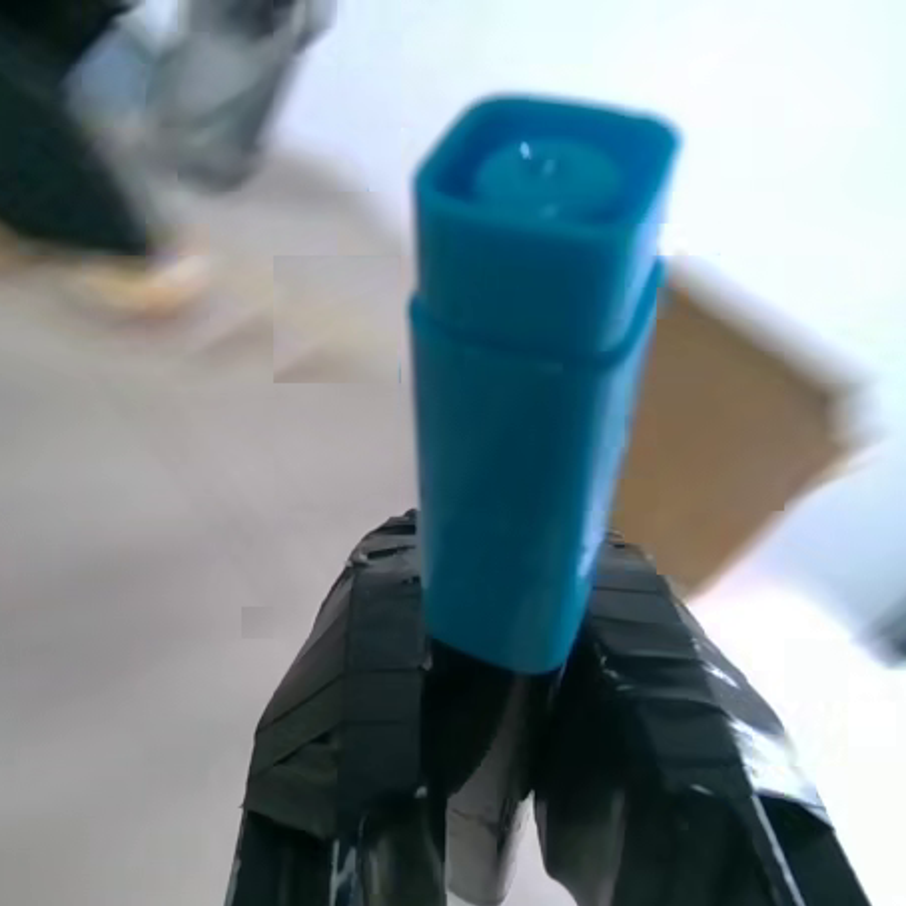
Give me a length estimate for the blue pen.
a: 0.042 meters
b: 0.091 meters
a
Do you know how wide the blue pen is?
0.015 meters
